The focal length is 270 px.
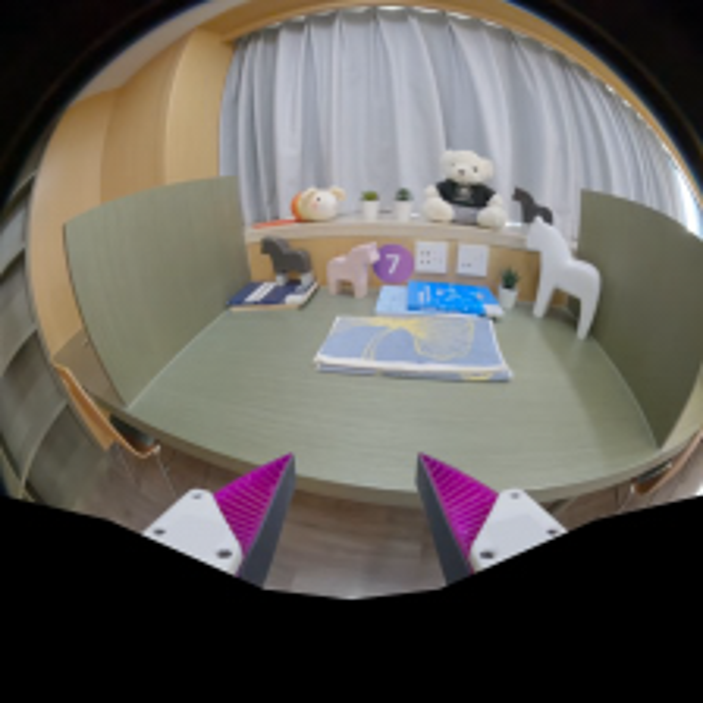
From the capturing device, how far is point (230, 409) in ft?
1.356

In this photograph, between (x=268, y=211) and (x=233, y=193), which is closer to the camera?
(x=233, y=193)

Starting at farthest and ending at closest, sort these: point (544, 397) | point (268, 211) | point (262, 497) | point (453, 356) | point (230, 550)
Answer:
point (268, 211) > point (453, 356) > point (544, 397) > point (262, 497) > point (230, 550)

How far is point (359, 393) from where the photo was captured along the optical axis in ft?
1.410

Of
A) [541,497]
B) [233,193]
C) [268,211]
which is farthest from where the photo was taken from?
[268,211]

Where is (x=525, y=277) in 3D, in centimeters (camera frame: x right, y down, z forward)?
(50.5, -21.2, 66.3)

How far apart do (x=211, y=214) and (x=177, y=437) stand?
574 mm

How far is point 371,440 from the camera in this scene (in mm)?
351

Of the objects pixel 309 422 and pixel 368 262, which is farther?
pixel 368 262

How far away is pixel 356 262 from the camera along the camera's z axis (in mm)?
681

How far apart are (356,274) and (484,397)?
0.455 meters

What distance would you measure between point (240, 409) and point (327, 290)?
49.7cm

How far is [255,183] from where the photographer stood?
1087 mm

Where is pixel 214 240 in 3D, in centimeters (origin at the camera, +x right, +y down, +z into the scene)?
(-37.9, -30.6, 64.7)

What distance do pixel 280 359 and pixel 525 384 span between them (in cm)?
45.9

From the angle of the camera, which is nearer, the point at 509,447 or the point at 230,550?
the point at 230,550

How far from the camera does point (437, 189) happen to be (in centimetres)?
68.7

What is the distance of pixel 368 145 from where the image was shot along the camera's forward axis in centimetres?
95.7

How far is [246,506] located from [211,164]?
135.9cm

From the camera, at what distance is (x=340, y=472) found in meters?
0.314

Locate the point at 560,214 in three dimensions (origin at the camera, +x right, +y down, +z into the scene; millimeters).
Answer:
(940, -613, 839)

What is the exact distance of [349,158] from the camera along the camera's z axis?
971 millimetres

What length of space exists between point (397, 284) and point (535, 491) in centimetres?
64.6
